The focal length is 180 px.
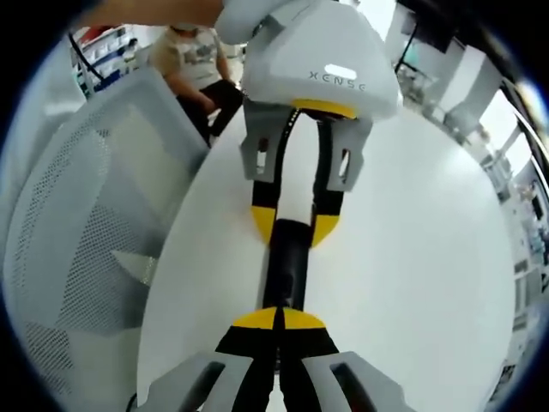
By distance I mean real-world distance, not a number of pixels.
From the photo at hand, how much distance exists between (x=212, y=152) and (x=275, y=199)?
0.151 metres

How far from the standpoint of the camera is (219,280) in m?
0.167

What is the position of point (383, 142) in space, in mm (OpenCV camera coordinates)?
(213, -150, 293)

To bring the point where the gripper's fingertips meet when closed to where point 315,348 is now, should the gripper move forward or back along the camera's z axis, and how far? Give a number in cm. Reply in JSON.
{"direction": "back", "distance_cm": 6.7}

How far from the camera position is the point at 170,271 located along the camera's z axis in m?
0.163

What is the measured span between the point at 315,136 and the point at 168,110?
8.79 inches

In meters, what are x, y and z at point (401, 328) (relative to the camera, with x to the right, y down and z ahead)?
(0.153, 0.135, 0.154)

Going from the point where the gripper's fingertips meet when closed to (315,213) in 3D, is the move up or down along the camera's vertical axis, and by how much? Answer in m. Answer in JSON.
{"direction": "up", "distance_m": 0.060}

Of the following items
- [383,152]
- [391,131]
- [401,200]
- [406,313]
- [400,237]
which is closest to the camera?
[406,313]

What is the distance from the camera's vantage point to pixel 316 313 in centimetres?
16.1

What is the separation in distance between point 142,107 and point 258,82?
196mm

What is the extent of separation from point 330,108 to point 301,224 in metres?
0.141

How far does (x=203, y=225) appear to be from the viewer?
18.9cm

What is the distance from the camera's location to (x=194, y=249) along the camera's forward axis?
0.177 meters

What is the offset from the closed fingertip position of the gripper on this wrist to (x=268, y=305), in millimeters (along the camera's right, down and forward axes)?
(-19, 22, 22)

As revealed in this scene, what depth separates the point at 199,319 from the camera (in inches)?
5.80

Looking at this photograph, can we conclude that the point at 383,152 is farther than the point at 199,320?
Yes

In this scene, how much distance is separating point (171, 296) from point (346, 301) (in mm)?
183

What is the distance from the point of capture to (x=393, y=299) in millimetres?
169

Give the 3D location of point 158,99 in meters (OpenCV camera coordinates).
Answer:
(-0.142, -0.142, 0.149)

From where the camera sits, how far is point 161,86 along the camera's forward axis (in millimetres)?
141

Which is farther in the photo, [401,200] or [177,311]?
[401,200]

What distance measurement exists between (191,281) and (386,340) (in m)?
0.229

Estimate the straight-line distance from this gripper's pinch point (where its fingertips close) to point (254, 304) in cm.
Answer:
5.4

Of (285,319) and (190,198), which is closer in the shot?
(285,319)

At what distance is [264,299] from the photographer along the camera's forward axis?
0.154 m

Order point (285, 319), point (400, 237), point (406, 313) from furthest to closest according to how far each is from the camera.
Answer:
point (400, 237) → point (406, 313) → point (285, 319)
